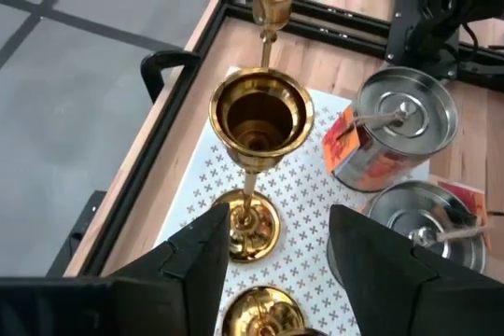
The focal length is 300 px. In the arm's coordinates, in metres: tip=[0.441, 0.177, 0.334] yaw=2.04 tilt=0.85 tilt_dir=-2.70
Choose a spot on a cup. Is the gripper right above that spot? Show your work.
Cup: pixel (263, 313)
Where the gripper would land: (261, 286)
Gap right in the picture ~ 0.002 m
Gap up in the picture ~ -0.021 m
Picture right, in the arm's axes = (cos(yaw), sin(yaw)) = (cos(2.04), sin(2.04)) = (-0.452, 0.892)
Picture up, in the arm's axes = (-sin(yaw), cos(yaw)) = (-0.892, -0.452)
Move = gap right * picture right + gap up * picture up = 0.002 * (-0.452, 0.892) + (-0.021) * (-0.892, -0.452) = (0.018, 0.011) m
Goal = tip + move = (0.441, 0.177) + (0.018, 0.011) = (0.459, 0.188) m
Length of the move = sqrt(0.018**2 + 0.011**2) = 0.021 m
Lined up (within 0.02 m)? 0.021 >= 0.02, so no
